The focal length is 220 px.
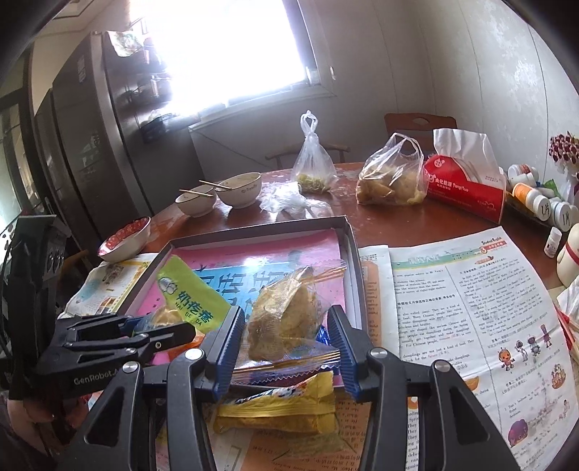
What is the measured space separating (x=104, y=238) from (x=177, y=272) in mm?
1245

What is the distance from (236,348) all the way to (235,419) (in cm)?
8.5

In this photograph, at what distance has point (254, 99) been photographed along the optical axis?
1.067 m

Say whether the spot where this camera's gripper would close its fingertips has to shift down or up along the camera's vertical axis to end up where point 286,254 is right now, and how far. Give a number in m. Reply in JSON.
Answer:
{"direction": "up", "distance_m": 0.035}

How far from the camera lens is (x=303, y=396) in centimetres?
11.4

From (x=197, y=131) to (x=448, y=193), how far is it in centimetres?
140.3

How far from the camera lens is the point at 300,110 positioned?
1081 mm

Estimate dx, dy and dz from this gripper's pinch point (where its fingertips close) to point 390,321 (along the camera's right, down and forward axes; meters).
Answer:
(0.101, 0.030, 0.067)

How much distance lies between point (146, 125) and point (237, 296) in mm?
1022

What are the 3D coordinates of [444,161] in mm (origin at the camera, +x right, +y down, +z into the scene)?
(303, -177, 321)

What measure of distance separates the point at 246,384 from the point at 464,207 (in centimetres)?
42.9

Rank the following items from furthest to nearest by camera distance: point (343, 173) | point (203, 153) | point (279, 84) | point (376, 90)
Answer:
point (203, 153) → point (279, 84) → point (376, 90) → point (343, 173)

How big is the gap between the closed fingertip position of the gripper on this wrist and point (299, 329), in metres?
0.021

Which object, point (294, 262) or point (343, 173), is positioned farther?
point (343, 173)

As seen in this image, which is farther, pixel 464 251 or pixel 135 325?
pixel 464 251

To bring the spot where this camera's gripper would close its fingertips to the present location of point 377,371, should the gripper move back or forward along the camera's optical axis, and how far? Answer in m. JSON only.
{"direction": "back", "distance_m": 0.063}

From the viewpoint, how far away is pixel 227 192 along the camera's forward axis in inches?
18.23

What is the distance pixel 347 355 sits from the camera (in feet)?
0.250

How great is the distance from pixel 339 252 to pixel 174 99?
1283mm

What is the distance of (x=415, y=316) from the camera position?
19.5 cm

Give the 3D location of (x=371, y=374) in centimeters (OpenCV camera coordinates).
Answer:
(3.0, 4.3, 6.7)

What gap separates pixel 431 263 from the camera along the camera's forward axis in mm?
243

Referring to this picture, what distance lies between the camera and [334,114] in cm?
106.5

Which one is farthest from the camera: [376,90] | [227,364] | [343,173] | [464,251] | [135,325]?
[376,90]

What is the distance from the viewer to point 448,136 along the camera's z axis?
0.297 metres

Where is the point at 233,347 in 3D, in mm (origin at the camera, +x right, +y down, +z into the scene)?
(-24, 41, 90)

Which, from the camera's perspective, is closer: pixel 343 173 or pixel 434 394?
pixel 434 394
